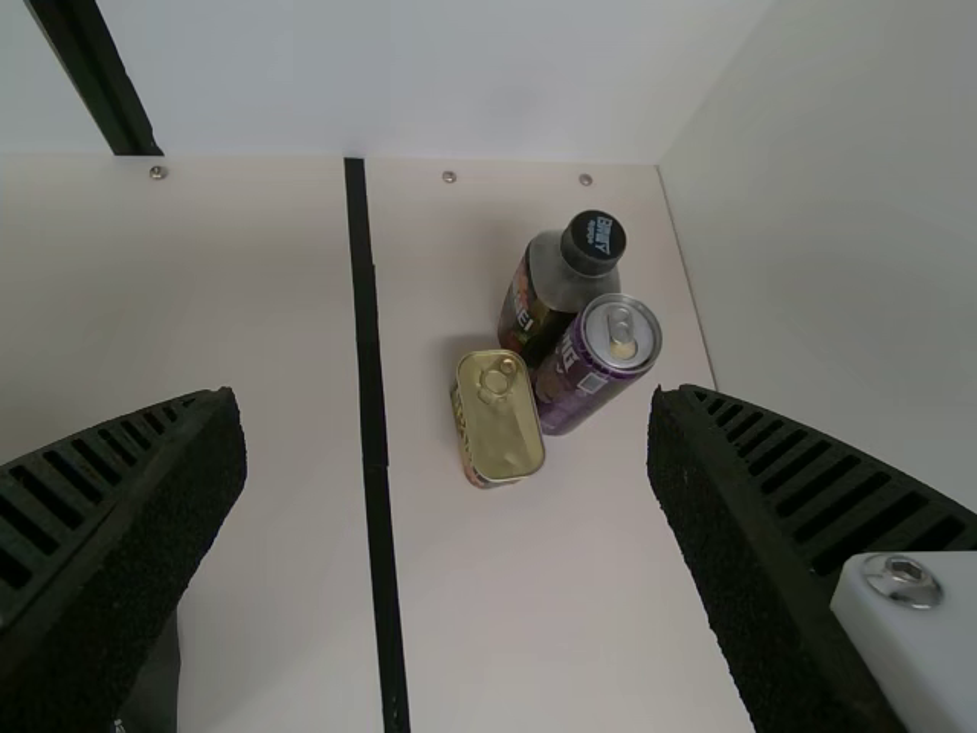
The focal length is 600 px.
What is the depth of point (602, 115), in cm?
55.3
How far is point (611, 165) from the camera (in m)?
0.619
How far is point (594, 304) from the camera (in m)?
0.380
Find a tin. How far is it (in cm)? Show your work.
Location: (499, 420)
Edge pixels: (484, 351), (508, 483)
Size in the image = √((508 - 484)² + (483 - 351)²) = 134 px
True size ≈ 10.2 cm
Distance from the camera = focal length · true size / size in the image = 600 · 10.2 / 134 = 45.7 cm
